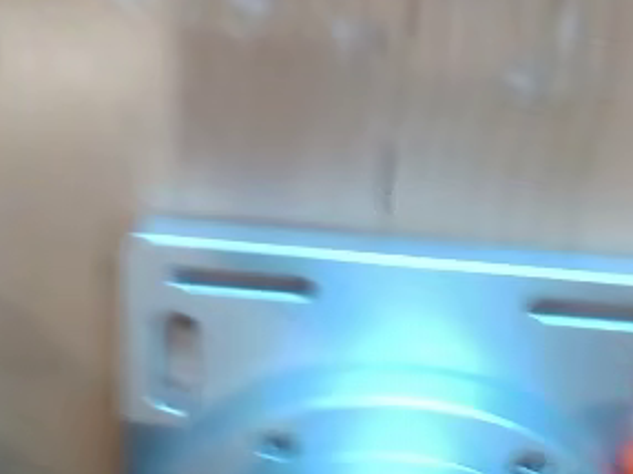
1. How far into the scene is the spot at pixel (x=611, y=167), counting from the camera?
27.1 centimetres
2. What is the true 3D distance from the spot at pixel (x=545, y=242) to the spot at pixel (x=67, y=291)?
10.5 centimetres
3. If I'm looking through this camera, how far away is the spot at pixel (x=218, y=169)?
27.9 centimetres
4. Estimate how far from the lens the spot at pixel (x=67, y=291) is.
30.0 centimetres
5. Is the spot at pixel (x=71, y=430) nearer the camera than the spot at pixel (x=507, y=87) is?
no
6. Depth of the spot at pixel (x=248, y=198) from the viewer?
28.2 centimetres
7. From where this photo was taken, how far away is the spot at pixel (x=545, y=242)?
28.3 centimetres
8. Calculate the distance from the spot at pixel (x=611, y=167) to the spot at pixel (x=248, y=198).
7.5 centimetres
